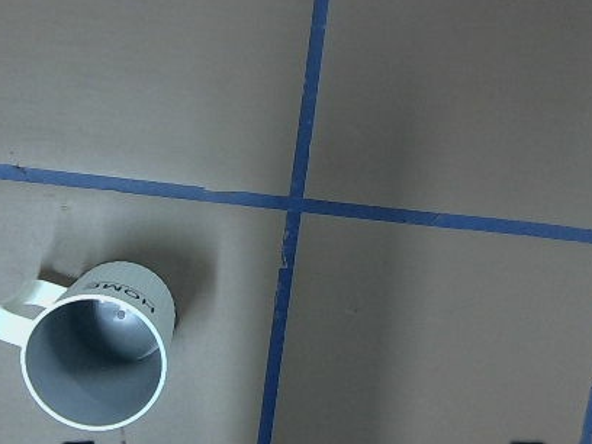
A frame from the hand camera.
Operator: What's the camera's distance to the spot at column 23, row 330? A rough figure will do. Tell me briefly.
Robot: Close to 388 mm.
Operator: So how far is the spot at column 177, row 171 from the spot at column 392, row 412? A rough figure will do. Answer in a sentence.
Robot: I'd say 238 mm.
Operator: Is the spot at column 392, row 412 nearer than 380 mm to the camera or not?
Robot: No.
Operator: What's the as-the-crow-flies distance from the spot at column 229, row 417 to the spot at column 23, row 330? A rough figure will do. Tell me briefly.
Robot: ~176 mm
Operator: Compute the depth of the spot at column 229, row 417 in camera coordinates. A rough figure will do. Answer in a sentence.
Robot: The depth is 498 mm.
